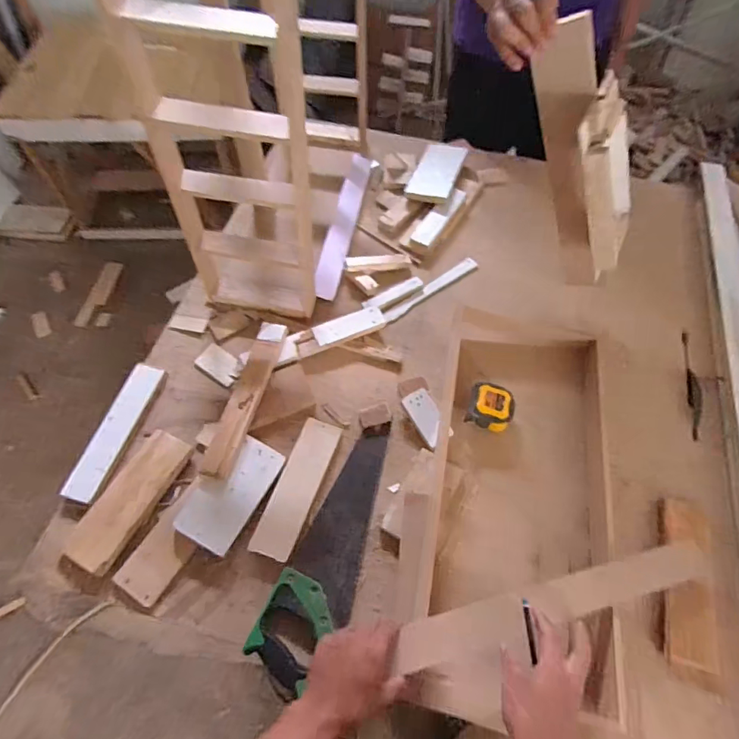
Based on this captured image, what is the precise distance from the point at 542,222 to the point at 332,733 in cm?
103.4

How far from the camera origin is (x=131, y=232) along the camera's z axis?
2.02 meters

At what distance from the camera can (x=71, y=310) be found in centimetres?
178.3

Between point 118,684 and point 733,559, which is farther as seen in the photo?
point 118,684

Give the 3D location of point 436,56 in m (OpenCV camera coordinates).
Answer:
(0.333, -1.559, 2.264)

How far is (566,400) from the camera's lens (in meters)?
0.82

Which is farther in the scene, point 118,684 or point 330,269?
point 118,684

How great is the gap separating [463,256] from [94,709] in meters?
1.54

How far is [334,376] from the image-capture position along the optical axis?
852 millimetres

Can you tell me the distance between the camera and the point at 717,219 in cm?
104.6

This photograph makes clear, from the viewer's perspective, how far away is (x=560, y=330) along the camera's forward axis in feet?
2.89

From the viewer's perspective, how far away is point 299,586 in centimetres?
66.9

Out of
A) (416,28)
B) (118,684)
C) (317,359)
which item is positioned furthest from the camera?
(416,28)

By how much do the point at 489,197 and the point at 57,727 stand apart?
70.29 inches

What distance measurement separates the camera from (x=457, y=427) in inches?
31.64

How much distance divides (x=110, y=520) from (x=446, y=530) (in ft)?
1.72

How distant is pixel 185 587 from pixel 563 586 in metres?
0.56

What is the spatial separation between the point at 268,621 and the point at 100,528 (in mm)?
299

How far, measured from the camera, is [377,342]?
0.91 m

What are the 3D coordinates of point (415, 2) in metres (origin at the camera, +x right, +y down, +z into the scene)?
(0.211, -1.676, 2.078)

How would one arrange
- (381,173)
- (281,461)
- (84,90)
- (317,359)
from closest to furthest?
(281,461), (317,359), (381,173), (84,90)

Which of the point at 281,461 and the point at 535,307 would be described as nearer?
the point at 281,461

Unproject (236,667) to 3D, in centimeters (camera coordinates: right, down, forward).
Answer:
(-38.6, 86.3, 131.9)
